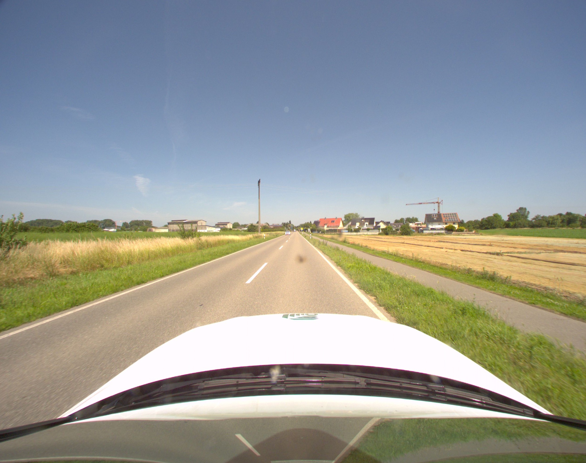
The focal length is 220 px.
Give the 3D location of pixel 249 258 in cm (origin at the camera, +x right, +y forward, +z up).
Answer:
(-268, 1246, -157)

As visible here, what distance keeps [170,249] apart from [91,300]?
1019cm

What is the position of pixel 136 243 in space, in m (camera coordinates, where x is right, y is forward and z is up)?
(-9.18, 12.52, -0.76)

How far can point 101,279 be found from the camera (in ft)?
22.9

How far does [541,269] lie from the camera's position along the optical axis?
12.3 metres

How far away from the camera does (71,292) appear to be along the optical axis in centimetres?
545

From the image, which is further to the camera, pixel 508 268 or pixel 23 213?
pixel 508 268

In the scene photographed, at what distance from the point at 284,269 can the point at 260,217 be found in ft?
123

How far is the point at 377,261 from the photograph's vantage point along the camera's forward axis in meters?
14.2

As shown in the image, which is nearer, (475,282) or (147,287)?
(147,287)

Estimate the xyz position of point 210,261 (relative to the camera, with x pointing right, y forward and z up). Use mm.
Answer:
(-4601, 11703, -1640)

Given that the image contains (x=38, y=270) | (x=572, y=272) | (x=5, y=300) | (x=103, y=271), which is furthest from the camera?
(x=572, y=272)

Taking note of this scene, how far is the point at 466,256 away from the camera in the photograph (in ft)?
58.9

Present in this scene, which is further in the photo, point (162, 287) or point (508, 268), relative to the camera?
point (508, 268)

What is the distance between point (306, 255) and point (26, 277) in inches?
450

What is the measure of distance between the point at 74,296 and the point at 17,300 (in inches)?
33.6

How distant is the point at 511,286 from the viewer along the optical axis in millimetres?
7788

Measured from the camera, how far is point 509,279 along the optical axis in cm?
977

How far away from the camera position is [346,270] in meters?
8.20

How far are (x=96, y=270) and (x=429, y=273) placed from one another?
47.2 ft

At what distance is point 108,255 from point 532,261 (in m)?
25.5

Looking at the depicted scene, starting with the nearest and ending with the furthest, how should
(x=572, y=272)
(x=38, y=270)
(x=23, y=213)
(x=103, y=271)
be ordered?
(x=38, y=270) < (x=103, y=271) < (x=23, y=213) < (x=572, y=272)

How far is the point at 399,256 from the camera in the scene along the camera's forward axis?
54.9 feet
